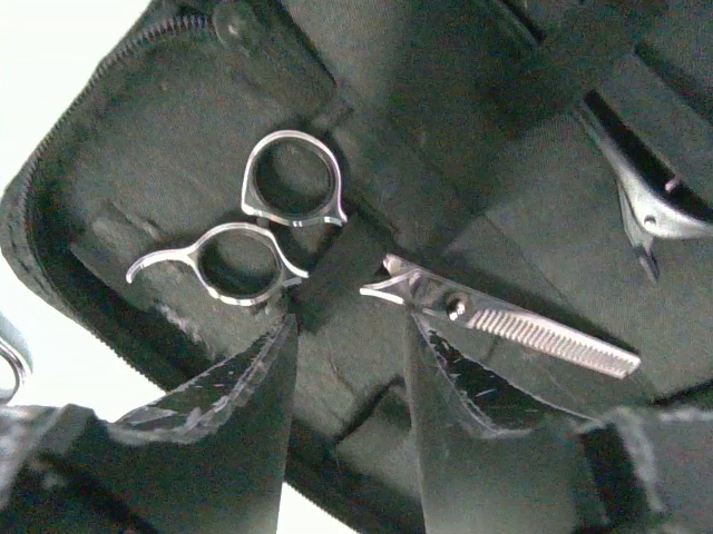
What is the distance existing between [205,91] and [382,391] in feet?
0.37

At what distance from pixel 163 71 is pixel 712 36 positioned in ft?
0.54

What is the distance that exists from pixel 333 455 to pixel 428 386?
8.2cm

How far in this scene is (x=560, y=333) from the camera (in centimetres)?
16.2

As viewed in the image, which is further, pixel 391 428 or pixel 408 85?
pixel 391 428

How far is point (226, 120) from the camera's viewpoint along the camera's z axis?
139 millimetres

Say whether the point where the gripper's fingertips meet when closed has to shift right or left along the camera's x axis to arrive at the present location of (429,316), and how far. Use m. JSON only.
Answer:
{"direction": "right", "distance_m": 0.026}

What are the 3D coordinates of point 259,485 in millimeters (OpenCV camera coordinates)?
(-18, 40, 87)

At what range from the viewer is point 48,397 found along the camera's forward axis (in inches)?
6.25

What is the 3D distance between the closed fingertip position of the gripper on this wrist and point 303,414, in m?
0.04

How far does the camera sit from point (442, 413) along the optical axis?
3.38 inches

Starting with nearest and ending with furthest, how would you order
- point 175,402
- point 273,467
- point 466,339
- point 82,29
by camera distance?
point 175,402 < point 273,467 < point 82,29 < point 466,339

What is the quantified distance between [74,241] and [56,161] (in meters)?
0.02

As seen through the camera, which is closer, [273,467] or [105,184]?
[273,467]

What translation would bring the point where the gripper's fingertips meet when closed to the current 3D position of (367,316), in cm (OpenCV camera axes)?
(0.6, -0.1, 1.1)

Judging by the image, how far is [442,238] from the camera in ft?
0.50

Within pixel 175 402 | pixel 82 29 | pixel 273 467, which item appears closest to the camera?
pixel 175 402

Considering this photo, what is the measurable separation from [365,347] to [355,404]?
0.02 metres

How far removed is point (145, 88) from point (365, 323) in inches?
3.83

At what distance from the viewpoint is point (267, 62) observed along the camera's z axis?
13.5 centimetres

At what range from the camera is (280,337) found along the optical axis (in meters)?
0.12

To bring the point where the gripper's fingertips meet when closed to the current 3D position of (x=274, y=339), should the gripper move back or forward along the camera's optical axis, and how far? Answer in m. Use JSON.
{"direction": "back", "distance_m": 0.034}

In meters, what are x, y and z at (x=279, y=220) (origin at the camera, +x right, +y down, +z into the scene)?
(-0.023, -0.014, 0.142)

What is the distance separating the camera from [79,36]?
0.422ft

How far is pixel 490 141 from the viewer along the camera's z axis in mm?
145

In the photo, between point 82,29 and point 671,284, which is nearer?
point 82,29

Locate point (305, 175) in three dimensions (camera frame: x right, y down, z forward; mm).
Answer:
(-15, -28, 145)
